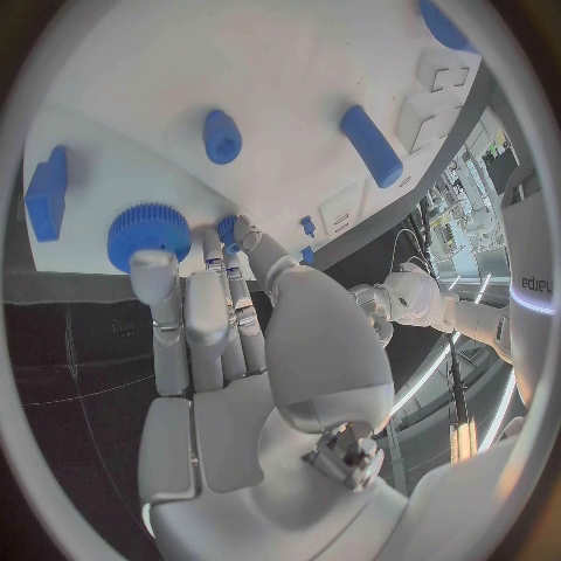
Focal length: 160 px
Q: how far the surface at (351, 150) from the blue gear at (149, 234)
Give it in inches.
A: approx. 5.7 inches
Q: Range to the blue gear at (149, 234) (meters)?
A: approx. 0.079 meters
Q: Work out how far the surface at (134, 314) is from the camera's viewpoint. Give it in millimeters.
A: approx. 467 millimeters
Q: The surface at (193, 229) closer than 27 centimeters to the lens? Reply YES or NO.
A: YES
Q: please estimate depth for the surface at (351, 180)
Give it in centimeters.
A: approx. 14.3 centimeters
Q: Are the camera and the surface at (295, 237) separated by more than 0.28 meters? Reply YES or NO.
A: NO
